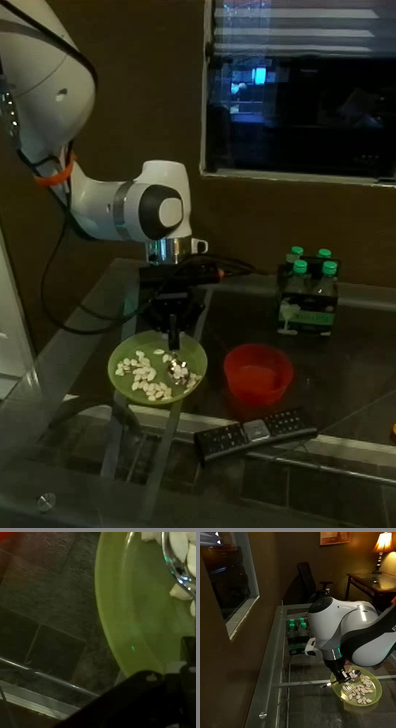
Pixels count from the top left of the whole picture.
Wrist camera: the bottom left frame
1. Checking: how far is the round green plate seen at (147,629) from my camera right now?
The distance between the camera and the round green plate seen at (147,629) comes out to 18 cm.
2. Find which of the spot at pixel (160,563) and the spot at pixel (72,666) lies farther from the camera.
Of the spot at pixel (160,563) and the spot at pixel (72,666), the more distant from the viewpoint is the spot at pixel (72,666).
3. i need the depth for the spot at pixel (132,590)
Seen from the camera, the spot at pixel (132,590) lies at a depth of 18 cm.
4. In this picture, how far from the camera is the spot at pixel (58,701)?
The depth of the spot at pixel (58,701) is 98 cm.
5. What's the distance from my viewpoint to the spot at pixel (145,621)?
Relative to the camera, the spot at pixel (145,621) sits at a depth of 18 cm.
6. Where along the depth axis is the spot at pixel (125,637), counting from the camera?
The range from the camera to the spot at pixel (125,637) is 18 cm.
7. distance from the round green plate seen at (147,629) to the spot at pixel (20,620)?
Between the round green plate seen at (147,629) and the spot at pixel (20,620), the distance is 85 cm.
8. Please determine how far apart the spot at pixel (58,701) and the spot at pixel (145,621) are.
From the spot at pixel (58,701) to the spot at pixel (145,621) it is 84 cm.
